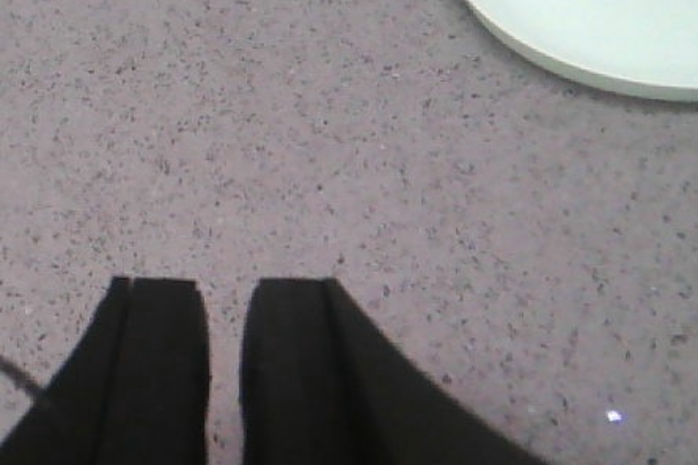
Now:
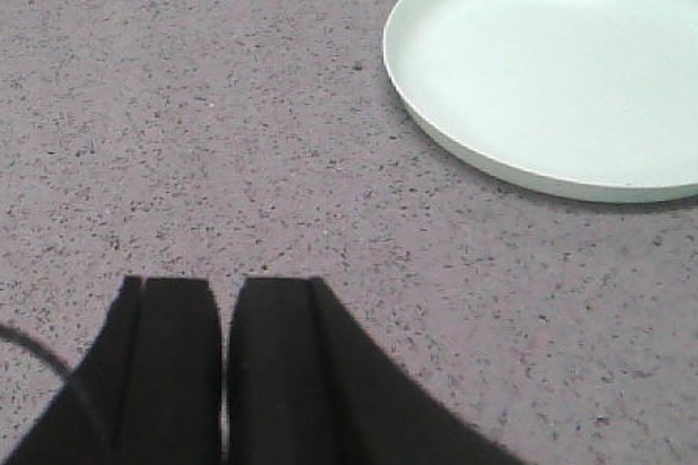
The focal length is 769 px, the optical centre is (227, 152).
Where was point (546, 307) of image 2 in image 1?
[620, 219]
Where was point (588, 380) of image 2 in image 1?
[665, 296]
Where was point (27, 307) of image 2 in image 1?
[83, 237]
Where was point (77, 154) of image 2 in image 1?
[118, 72]
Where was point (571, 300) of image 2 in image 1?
[647, 211]
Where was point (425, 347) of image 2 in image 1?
[491, 267]
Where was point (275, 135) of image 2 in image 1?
[325, 41]
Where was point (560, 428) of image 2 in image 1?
[634, 346]
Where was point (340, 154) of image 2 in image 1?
[395, 59]
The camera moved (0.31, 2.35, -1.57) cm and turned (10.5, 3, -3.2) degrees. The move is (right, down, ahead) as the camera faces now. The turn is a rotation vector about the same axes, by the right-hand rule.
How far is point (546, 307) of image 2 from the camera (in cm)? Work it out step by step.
In image 1: (620, 219)
Lens distortion: small
Corrected for the turn = (620, 219) rotated by (-10.5, -3, 3.2) degrees = (575, 383)
Disparity in y = 383 − 307 = 76 px
Pixels from centre = 383 − 152 = 231 px
Depth = (focal length × move down − pixels from centre × move ahead) / disparity = (769 × 2.35 − 231 × (-1.57)) / 76 = (1807.15 − (-362.67)) / 76 = 2169.82 / 76 = 28.6 cm
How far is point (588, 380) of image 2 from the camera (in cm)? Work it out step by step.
In image 1: (665, 296)
Lens distortion: small
Corrected for the turn = (665, 296) rotated by (-10.5, -3, 3.2) degrees = (623, 467)
Disparity in y = 467 − 380 = 87 px
Pixels from centre = 467 − 152 = 315 px
Depth = (focal length × move down − pixels from centre × move ahead) / disparity = (769 × 2.35 − 315 × (-1.57)) / 87 = (1807.15 − (-494.55)) / 87 = 2301.7 / 87 = 26.5 cm
